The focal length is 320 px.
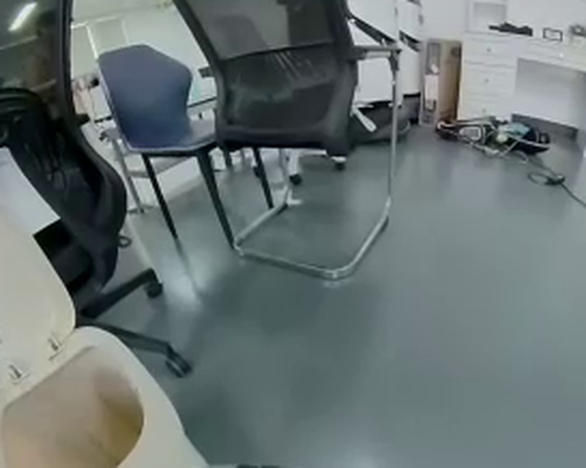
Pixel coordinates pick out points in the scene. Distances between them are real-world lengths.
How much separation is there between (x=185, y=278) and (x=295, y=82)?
2.469ft

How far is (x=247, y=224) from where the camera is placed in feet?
4.825

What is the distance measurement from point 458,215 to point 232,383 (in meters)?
1.146

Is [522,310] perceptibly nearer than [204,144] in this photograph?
Yes

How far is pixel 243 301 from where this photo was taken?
100.0 cm

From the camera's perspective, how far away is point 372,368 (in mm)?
733

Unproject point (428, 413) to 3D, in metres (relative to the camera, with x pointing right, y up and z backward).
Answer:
(0.304, -0.375, -0.609)

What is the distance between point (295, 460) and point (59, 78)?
88.1 centimetres

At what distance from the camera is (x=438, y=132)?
2419 mm

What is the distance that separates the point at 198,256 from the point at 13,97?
35.26 inches

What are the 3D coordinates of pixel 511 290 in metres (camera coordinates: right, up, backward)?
(0.692, -0.151, -0.919)

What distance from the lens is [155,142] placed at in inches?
48.11

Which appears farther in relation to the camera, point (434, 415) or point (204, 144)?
point (204, 144)

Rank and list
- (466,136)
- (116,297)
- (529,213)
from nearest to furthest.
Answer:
(116,297) → (529,213) → (466,136)

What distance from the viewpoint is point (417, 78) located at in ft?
8.426

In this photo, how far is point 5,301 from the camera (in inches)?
11.86

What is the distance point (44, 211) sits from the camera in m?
0.479

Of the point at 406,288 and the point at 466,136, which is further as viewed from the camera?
the point at 466,136

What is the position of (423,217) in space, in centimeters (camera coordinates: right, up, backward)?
(54.9, 7.9, -134.7)

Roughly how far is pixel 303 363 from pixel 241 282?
1.374ft

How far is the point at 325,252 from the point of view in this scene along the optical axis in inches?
47.07

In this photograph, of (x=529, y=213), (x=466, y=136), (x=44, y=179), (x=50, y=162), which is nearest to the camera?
(x=44, y=179)

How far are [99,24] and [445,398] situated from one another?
695.9 cm
